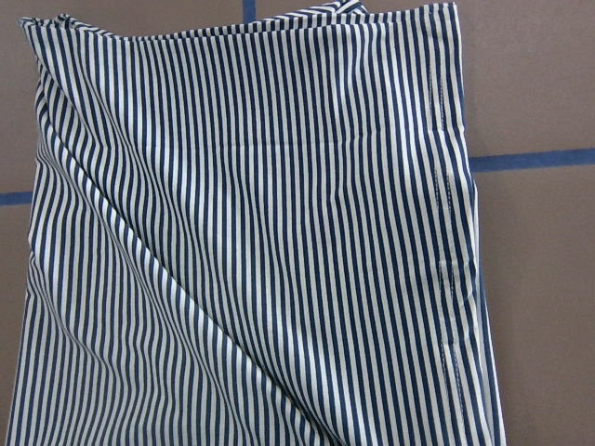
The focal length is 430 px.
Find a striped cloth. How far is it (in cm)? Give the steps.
Location: (255, 274)
Opposite edges: (31, 223), (476, 223)
Apparent size = 476 - 31 = 445 px
Real size ≈ 30.3 cm
Depth = focal length × real size / apparent size = 430 × 30.3 / 445 = 29.3 cm
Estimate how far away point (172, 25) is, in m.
0.33
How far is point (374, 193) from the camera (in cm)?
27.0
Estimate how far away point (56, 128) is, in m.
0.32
